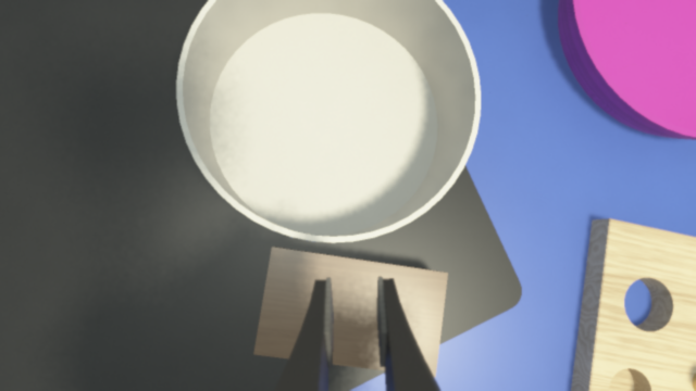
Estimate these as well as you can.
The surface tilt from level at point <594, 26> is 0°.
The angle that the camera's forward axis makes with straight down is 9°.
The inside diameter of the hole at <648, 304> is 2.6 cm.
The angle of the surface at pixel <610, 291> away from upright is 90°.
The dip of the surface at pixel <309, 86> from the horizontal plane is 0°.
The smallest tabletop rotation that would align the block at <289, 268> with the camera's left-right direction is 8°.
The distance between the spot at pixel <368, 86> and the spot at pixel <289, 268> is 9.9 cm.
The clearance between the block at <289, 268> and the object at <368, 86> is 0.5 cm.
